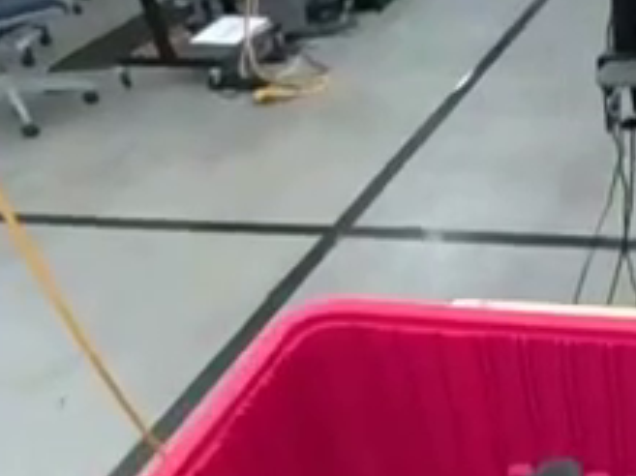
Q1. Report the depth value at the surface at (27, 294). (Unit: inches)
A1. roughly 131.4 inches

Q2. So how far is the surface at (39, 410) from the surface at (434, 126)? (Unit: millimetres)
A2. roughly 1866 millimetres

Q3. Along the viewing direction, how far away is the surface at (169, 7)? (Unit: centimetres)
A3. roughly 550.3 centimetres

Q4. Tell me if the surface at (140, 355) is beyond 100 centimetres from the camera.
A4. yes

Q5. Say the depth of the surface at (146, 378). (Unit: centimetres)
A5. roughly 273.9 centimetres

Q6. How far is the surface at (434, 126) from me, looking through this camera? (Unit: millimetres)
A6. roughly 3846 millimetres

